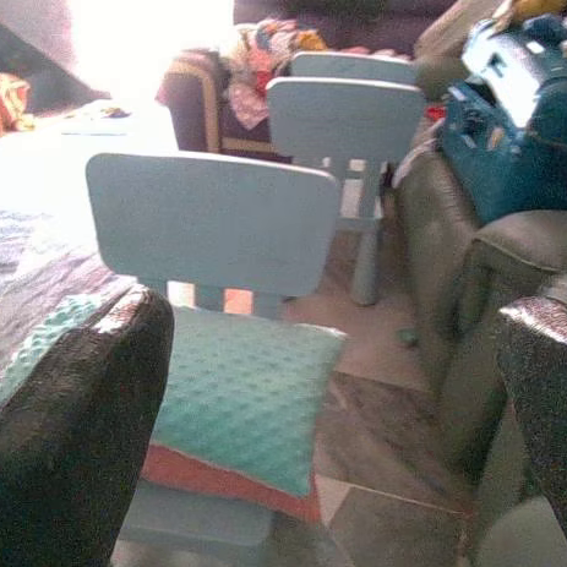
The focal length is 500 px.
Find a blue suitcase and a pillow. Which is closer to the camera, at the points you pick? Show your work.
Blue suitcase: pixel (523, 146), depth ≈ 83.1 cm
Pillow: pixel (249, 376), depth ≈ 60.3 cm
Depths: 60.3 < 83.1
Closer to the camera: pillow
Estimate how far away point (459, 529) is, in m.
0.933
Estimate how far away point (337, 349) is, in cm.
69.9
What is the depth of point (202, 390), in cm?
58.2
